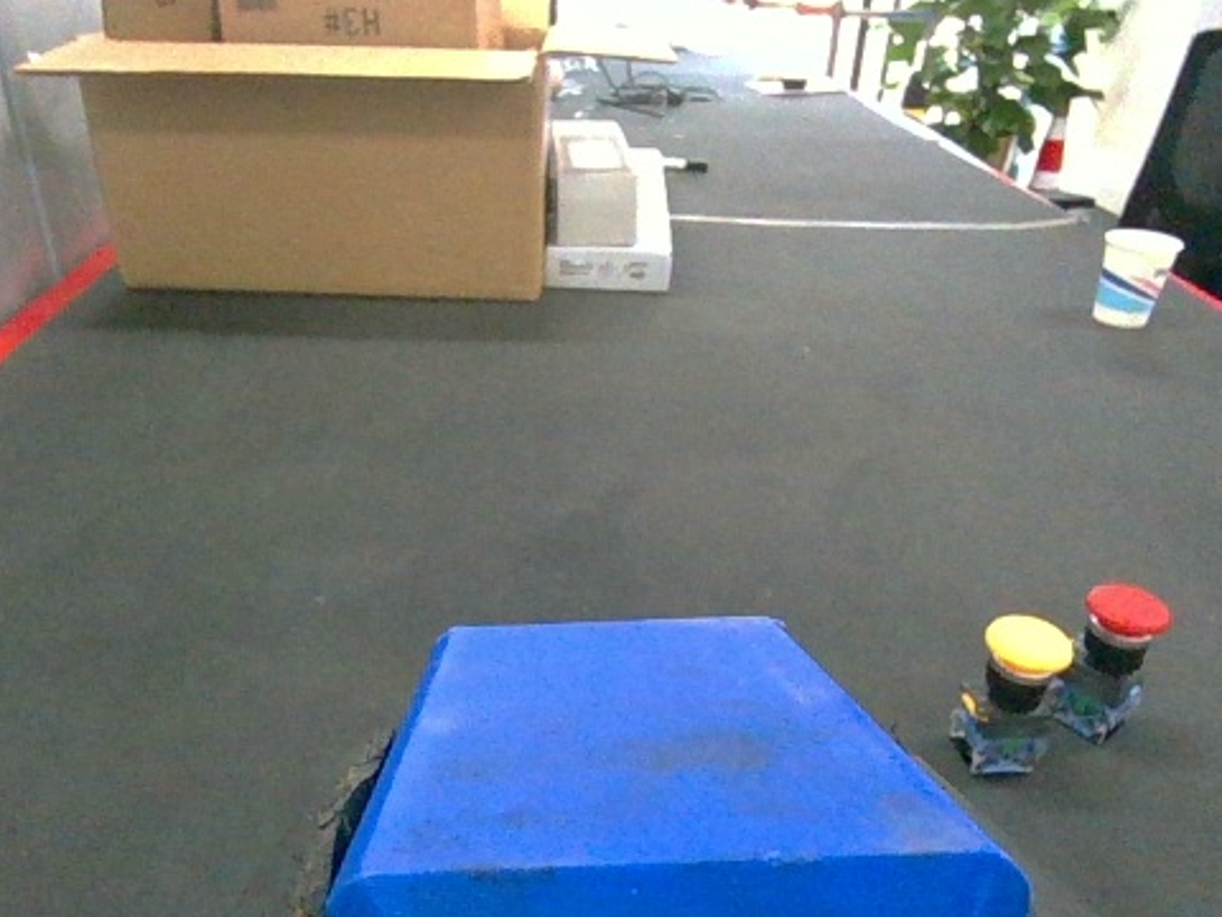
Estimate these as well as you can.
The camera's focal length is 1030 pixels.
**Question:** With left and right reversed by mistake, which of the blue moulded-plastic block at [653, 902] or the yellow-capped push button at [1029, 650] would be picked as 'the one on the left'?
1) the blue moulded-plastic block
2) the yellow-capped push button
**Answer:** 2) the yellow-capped push button

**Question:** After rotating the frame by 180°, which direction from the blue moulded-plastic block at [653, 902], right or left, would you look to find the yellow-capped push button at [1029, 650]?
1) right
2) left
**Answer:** 2) left

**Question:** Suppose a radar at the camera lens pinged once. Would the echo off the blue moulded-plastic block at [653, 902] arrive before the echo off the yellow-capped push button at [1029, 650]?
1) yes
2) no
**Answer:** 1) yes

